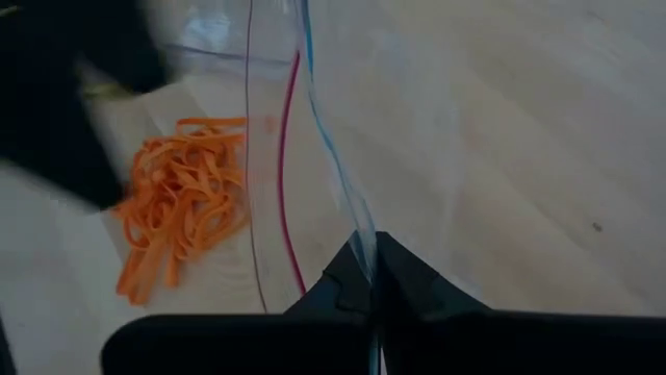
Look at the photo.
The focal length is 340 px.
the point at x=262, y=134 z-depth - 10.7 inches
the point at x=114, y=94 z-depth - 12.9 inches
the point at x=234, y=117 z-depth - 11.2 inches
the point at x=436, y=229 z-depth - 8.7 inches
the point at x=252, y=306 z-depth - 9.3 inches
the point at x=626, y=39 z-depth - 8.8 inches
